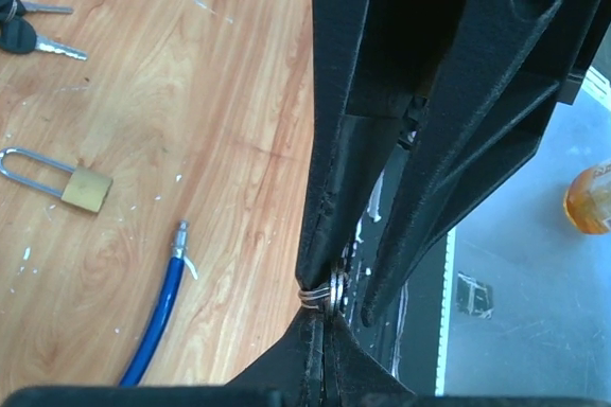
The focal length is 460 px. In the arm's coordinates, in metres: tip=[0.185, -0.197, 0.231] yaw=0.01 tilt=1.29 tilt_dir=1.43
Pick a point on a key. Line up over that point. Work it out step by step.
Key: at (15, 37)
Spot straight below the gripper: (323, 315)
Gap right in the image ~ -0.157 m
Gap up in the image ~ 0.235 m
Image right, in the arm's axes = (cos(yaw), sin(yaw)) = (cos(0.01), sin(0.01)) = (1.000, 0.010)
Image up, in the arm's axes = (-sin(yaw), cos(yaw)) = (-0.010, 1.000)
Move = gap right * image right + gap up * image up = -0.157 * (1.000, 0.010) + 0.235 * (-0.010, 1.000) = (-0.159, 0.233) m
Target = tip + move = (0.185, -0.197) + (-0.159, 0.233) = (0.026, 0.036) m
Length of the move = sqrt((-0.159)**2 + 0.233**2) = 0.282 m
Lined up to begin with (within 0.02 m)? 0.282 >= 0.02, so no
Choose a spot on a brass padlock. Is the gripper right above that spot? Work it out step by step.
Brass padlock: at (84, 193)
Spot straight below the gripper: (323, 315)
Gap right in the image ~ -0.089 m
Gap up in the image ~ 0.124 m
Image right, in the arm's axes = (cos(yaw), sin(yaw)) = (cos(0.01), sin(0.01)) = (1.000, 0.010)
Image up, in the arm's axes = (-sin(yaw), cos(yaw)) = (-0.010, 1.000)
Move = gap right * image right + gap up * image up = -0.089 * (1.000, 0.010) + 0.124 * (-0.010, 1.000) = (-0.090, 0.123) m
Target = tip + move = (0.185, -0.197) + (-0.090, 0.123) = (0.095, -0.074) m
Length of the move = sqrt((-0.090)**2 + 0.123**2) = 0.152 m
Lined up (within 0.02 m)? 0.152 >= 0.02, so no
